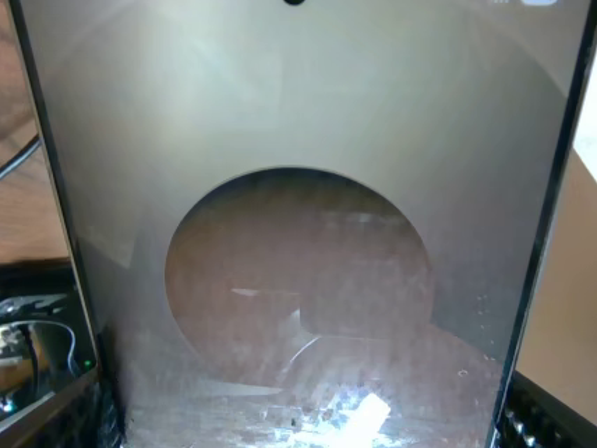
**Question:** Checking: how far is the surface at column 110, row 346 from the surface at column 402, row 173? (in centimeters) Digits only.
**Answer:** 6.2

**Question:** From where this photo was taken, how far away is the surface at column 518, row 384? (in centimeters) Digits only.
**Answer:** 8.0

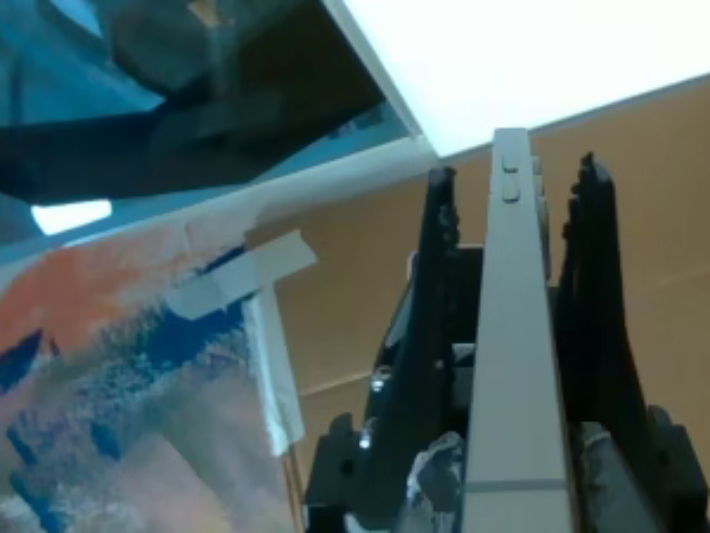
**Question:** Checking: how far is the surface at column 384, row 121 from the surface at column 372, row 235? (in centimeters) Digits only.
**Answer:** 13.6

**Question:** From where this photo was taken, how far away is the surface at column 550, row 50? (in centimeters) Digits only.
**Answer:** 75.0

